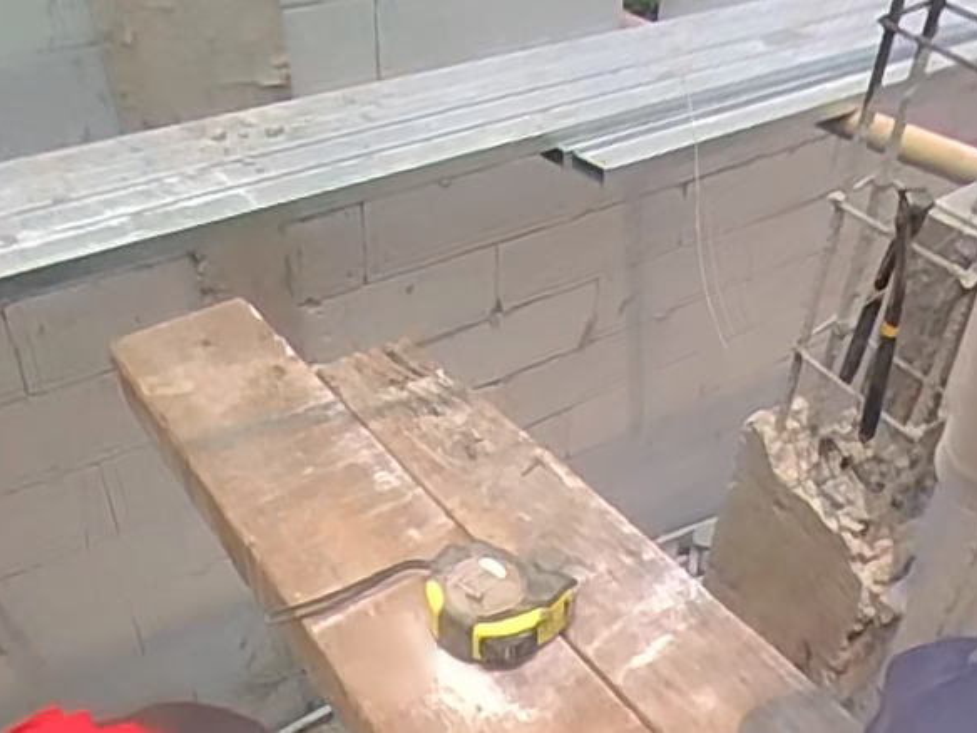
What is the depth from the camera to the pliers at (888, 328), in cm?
81.4
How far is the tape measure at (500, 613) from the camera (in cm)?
68.1
